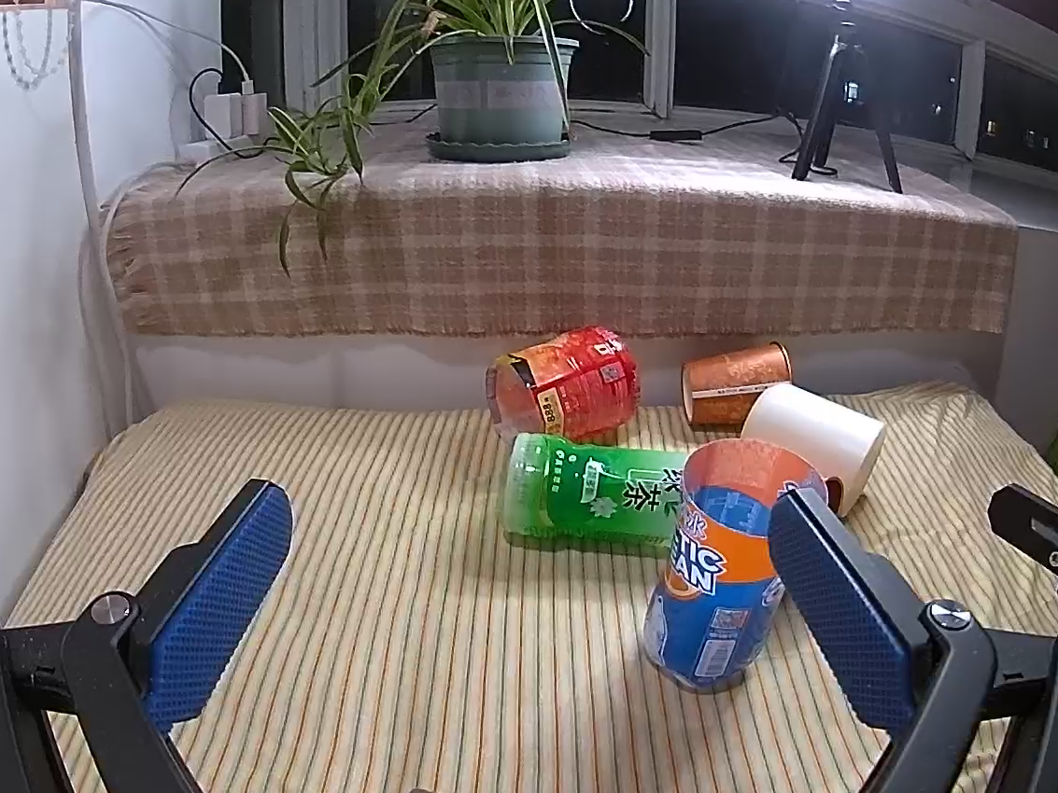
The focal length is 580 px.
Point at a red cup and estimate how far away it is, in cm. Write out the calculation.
Position in the image: (565, 381)
Edge pixels: (486, 378), (640, 389)
Apparent size = √((640 - 486)² + (389 - 378)²) = 154 px
Physical size ≈ 11.5 cm
Distance from the camera = focal length × physical size / apparent size = 580 × 11.5 / 154 = 43.3 cm
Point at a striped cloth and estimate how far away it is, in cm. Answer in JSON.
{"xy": [382, 651], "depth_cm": 26.9}
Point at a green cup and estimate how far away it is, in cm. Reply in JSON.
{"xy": [598, 497], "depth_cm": 32.1}
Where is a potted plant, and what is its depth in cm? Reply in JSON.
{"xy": [499, 91], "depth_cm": 48.2}
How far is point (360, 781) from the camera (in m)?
0.196
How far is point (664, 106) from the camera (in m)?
1.087
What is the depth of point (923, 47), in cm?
103.8
